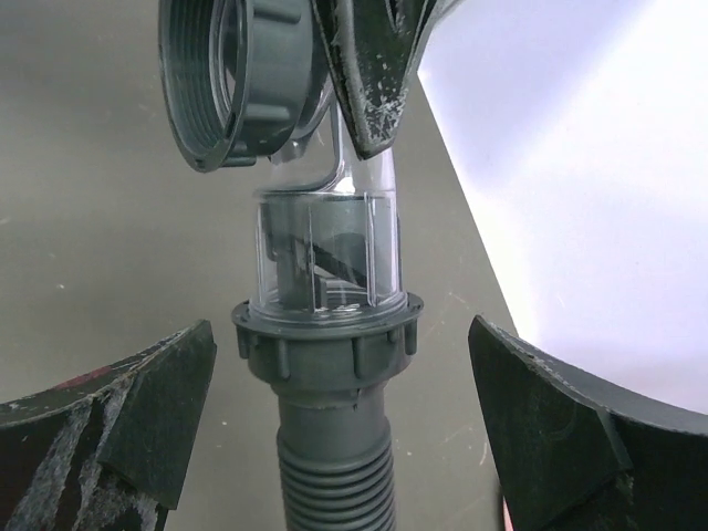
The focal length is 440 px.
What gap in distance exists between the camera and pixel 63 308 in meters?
0.271

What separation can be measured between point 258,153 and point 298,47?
3.0 centimetres

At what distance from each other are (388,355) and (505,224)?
64.6 centimetres

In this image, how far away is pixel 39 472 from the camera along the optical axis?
0.206ft

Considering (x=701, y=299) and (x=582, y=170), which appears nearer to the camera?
(x=701, y=299)

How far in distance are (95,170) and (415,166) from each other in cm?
45.5

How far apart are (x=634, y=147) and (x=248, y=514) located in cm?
64.8

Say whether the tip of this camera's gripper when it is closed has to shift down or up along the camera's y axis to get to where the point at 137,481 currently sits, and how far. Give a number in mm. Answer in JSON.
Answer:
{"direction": "down", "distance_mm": 26}

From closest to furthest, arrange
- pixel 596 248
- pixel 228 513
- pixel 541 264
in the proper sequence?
pixel 228 513
pixel 596 248
pixel 541 264

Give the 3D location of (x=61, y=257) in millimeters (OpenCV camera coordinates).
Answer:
(-192, -8, 281)

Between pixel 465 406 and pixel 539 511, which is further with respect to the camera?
pixel 465 406

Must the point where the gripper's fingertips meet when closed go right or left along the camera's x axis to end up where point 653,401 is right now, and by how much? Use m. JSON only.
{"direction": "right", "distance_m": 0.061}

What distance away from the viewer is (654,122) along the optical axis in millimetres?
580

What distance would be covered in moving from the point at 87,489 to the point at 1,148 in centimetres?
30.1

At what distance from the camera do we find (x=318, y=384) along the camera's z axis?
0.433 ft

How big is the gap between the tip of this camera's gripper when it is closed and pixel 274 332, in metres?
0.028

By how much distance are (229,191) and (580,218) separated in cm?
51.7

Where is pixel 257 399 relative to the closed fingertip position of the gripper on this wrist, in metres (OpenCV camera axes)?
(-0.072, 0.082, 0.189)

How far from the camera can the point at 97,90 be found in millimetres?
345

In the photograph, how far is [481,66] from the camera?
0.745 m

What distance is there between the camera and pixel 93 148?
32.4 centimetres

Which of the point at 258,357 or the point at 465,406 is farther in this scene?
the point at 465,406

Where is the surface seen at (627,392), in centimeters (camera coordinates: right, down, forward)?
(5.5, 2.5, 8.6)

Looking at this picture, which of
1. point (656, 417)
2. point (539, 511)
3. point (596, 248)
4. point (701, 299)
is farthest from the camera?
point (596, 248)

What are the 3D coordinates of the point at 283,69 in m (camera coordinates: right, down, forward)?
(-0.017, -0.049, 0.106)

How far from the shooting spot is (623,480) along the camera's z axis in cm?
6.7

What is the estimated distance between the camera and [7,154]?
28.2cm
